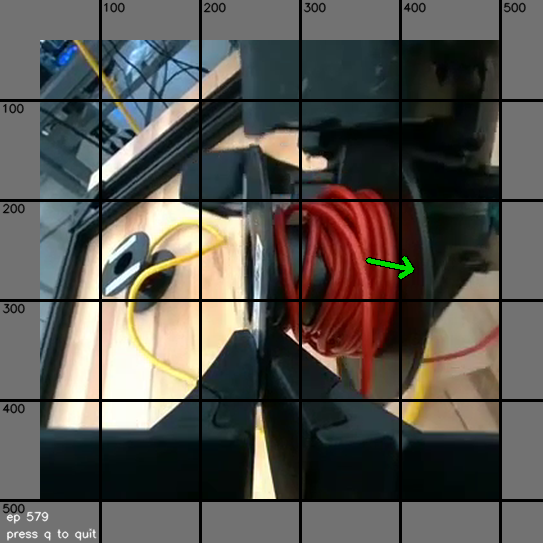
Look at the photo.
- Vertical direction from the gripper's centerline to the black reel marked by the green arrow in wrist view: Up
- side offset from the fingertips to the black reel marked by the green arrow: 4 cm to the right
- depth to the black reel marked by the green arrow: 10 cm
